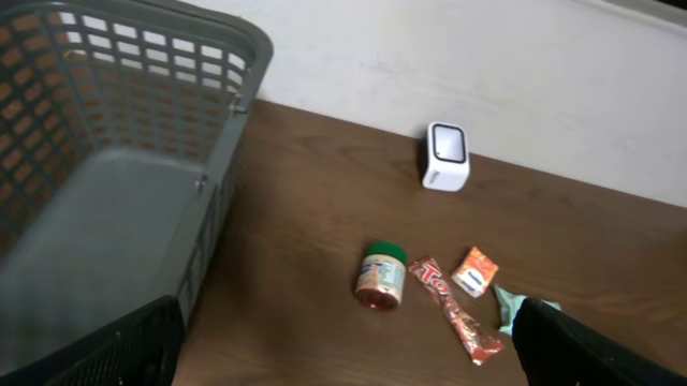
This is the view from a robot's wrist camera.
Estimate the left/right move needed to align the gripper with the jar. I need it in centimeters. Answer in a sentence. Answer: Seen from the wrist camera, the jar is offset from the fingertips by 5.1 cm to the right.
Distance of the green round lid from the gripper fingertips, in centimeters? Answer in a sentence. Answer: Distance from the claw tips to the green round lid is estimated at 43.6 cm.
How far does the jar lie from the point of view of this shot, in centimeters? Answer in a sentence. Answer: Seen from the camera, the jar lies at a depth of 49.3 cm.
